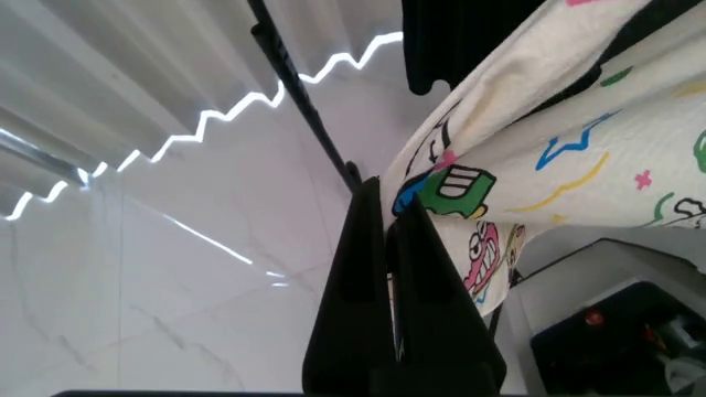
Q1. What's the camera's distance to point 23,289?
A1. 4.1 ft

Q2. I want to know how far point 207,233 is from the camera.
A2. 4.0 ft

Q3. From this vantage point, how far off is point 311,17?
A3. 3.5 ft

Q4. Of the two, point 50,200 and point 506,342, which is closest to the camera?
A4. point 506,342

